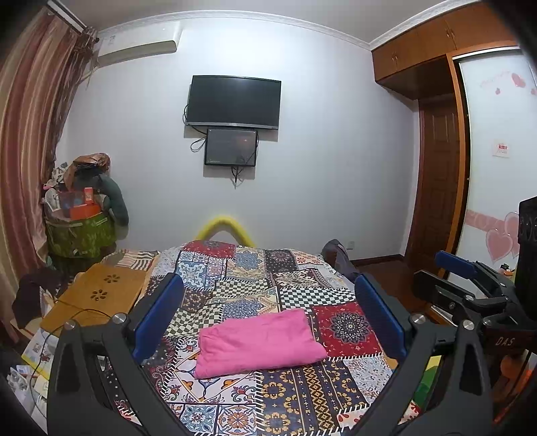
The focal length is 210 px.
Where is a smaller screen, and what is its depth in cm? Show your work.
Position in the image: (231, 148)
Edge pixels: (204, 147), (257, 150)
Apparent size = √((257 - 204)² + (150 - 147)²) = 53 px
True size ≈ 40.7 cm
Distance from the camera = focal length · true size / apparent size = 210 · 40.7 / 53 = 161.3 cm
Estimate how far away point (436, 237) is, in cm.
170.4
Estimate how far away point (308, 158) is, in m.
1.731
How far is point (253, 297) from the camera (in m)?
0.634
